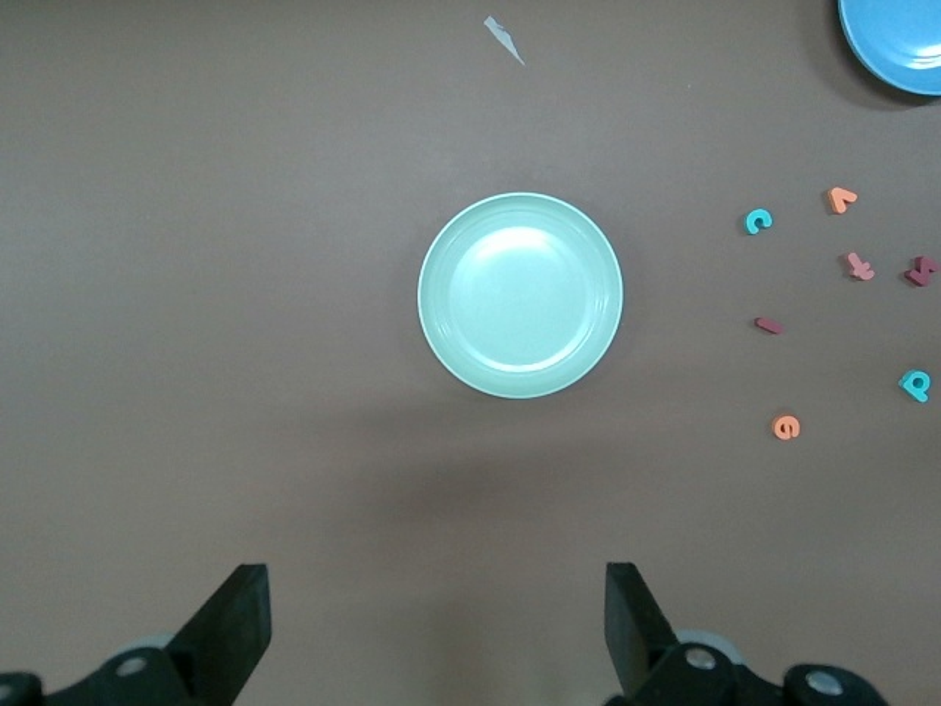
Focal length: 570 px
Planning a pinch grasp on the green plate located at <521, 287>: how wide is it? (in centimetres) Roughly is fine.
20 centimetres

